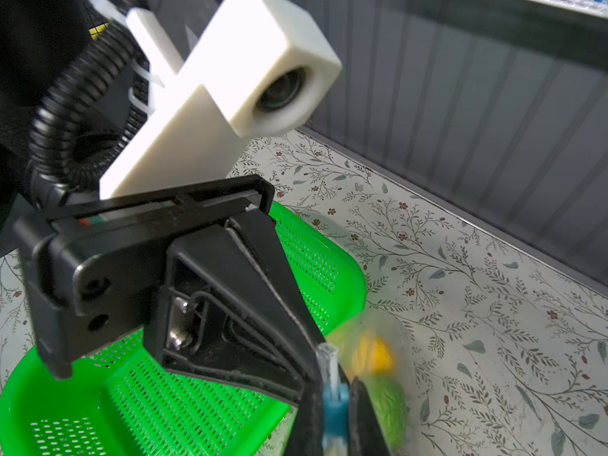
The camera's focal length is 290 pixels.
Determine, in the wrist camera frame, whether the TCP must shift up or down to point straight at the green basket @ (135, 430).

down

How far must I translate sideways so my jaws align with the green basket?

left 25.0 centimetres

How far in front of the tool tip does the green basket sit along the gripper's axis, ignoring sideways offset?

around 15.9 centimetres

